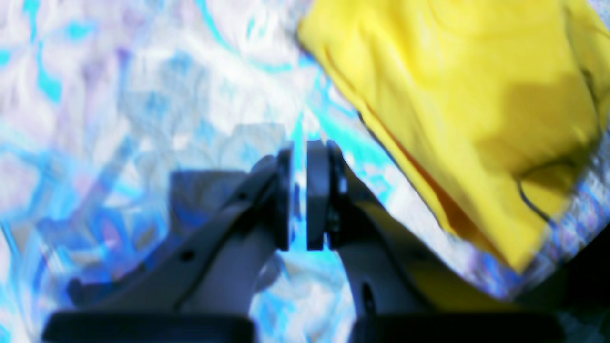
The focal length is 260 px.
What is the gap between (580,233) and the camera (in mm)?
252

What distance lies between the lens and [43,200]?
0.428 ft

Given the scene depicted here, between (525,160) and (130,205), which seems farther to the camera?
(525,160)

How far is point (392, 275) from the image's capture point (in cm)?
6.4

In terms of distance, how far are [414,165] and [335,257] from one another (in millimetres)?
89

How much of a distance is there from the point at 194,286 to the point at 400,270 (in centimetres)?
4.7

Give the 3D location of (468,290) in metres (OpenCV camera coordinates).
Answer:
(0.035, 0.026, 0.057)

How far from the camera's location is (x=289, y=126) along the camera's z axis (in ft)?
0.54

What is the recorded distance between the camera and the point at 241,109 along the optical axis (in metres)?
0.16

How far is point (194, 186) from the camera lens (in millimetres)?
149

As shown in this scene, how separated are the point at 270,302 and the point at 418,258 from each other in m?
0.13

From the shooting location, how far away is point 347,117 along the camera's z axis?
0.18 m

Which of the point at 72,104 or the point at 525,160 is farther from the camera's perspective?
the point at 525,160

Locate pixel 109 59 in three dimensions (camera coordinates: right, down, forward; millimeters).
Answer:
(-107, -61, 136)

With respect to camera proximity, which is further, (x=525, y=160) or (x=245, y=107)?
(x=525, y=160)

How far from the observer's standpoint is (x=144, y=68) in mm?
141

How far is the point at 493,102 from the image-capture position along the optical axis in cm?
21.2

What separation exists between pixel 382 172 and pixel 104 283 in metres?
0.18

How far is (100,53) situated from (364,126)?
0.16 meters

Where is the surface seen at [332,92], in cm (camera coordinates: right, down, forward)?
(1.5, -5.5, 17.3)

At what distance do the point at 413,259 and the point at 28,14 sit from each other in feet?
0.66
